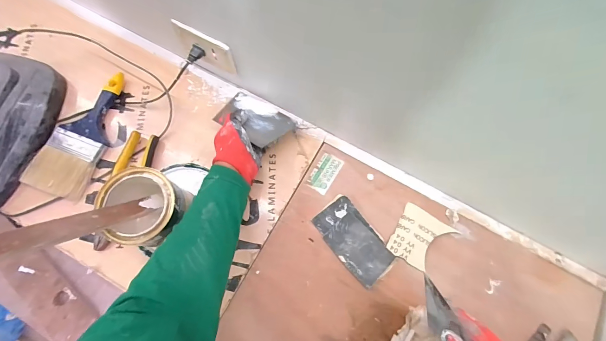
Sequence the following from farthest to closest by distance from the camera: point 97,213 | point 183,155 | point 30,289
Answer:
1. point 30,289
2. point 183,155
3. point 97,213

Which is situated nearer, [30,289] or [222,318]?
[222,318]

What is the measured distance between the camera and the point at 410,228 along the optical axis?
1.764 ft

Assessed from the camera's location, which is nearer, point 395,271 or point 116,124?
point 395,271

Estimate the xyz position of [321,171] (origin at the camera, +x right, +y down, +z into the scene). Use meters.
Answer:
(0.036, 0.002, 0.574)

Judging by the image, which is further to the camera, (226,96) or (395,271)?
(226,96)

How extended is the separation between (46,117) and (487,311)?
0.864 m

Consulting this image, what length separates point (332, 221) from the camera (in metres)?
0.539

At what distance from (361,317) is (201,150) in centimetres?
41.4

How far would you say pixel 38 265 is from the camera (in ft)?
2.389

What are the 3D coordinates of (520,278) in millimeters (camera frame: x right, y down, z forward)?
(380, 189, 523)

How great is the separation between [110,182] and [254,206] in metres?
0.227

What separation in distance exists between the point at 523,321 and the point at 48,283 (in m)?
0.996

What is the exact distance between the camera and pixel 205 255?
0.373 meters

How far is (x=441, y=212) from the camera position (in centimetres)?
55.1

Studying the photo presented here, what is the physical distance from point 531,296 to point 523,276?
0.107 ft

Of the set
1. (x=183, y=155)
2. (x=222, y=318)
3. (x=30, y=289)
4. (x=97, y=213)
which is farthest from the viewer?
(x=30, y=289)

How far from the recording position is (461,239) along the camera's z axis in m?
0.535

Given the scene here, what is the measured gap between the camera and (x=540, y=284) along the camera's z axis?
1.718ft

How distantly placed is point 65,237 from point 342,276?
1.273ft

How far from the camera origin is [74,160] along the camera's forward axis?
0.537 m

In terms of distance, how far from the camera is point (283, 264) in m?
0.521

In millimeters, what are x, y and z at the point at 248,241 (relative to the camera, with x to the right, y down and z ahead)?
(-95, 125, 524)
